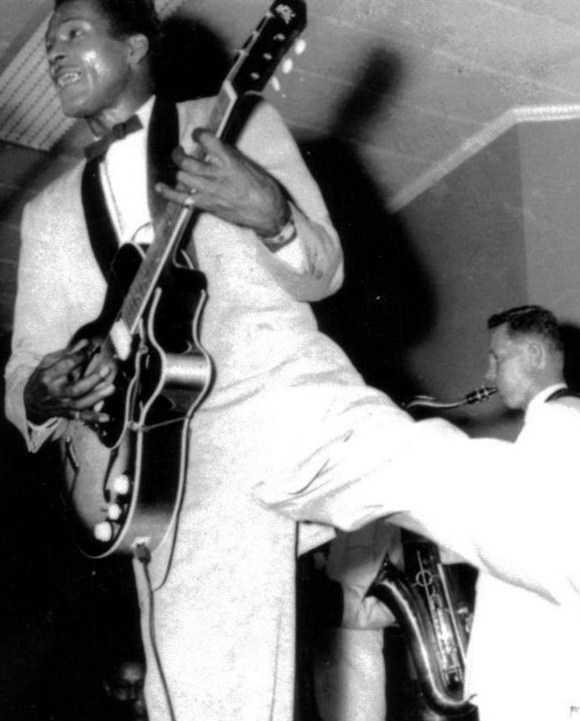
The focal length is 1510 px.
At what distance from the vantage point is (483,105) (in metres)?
6.50

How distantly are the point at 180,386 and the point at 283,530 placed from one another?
34 cm

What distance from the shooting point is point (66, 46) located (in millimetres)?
3423

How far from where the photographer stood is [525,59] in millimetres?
6074

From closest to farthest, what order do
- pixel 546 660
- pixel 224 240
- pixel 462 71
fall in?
pixel 224 240 < pixel 546 660 < pixel 462 71

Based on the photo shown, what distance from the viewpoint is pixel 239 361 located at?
299 cm

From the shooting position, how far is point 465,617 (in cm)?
469

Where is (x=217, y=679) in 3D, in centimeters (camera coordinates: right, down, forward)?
(-14, 60, 283)

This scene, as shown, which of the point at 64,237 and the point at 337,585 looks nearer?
the point at 64,237

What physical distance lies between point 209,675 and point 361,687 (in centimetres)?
166

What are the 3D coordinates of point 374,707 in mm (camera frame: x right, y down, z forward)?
(246, 1016, 4392)

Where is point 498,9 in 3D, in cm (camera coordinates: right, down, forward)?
(79, -133, 575)

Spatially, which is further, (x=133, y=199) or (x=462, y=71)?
(x=462, y=71)

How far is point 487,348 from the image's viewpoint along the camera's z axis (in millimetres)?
6791

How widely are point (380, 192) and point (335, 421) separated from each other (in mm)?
4576

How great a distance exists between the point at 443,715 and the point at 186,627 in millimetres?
2015

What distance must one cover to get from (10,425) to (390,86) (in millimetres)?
2566

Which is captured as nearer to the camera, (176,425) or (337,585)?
(176,425)

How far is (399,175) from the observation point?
7192 mm

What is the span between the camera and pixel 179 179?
289cm

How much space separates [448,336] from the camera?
7.03 meters

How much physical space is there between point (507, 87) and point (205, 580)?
3.92 m

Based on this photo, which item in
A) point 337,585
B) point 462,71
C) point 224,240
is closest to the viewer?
point 224,240
